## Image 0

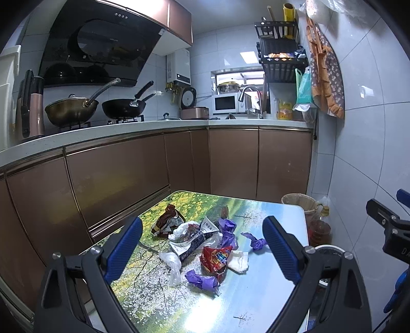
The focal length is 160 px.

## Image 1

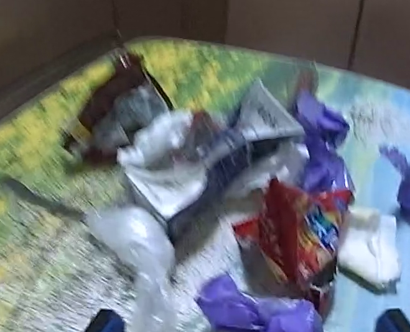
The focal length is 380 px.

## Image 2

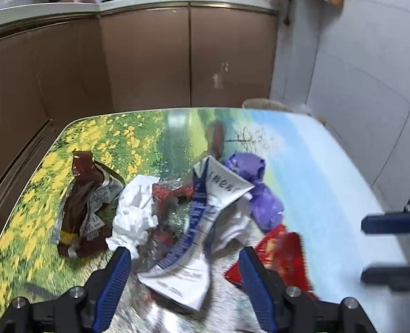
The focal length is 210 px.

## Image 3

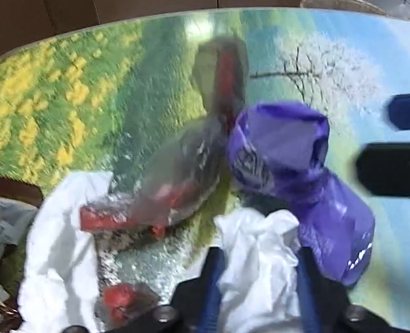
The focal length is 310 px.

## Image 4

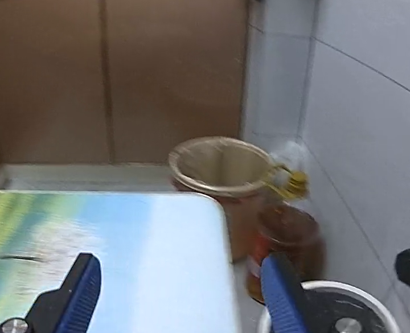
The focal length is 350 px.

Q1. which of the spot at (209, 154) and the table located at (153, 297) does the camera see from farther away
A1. spot at (209, 154)

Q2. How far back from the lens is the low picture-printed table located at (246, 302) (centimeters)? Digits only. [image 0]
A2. 22

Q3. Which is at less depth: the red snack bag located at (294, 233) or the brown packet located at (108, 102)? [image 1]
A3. red snack bag

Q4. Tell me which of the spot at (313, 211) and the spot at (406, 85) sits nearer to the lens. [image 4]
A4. spot at (406, 85)

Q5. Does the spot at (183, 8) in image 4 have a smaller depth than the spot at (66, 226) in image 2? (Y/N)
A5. N

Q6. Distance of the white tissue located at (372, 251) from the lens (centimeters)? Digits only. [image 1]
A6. 23

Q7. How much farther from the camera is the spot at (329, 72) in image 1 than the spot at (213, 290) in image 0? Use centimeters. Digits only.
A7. 27

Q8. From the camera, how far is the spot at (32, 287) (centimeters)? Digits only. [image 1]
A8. 22

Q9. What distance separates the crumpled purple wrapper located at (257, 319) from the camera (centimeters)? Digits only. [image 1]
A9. 18

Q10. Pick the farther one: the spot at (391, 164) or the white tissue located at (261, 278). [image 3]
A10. white tissue located at (261, 278)

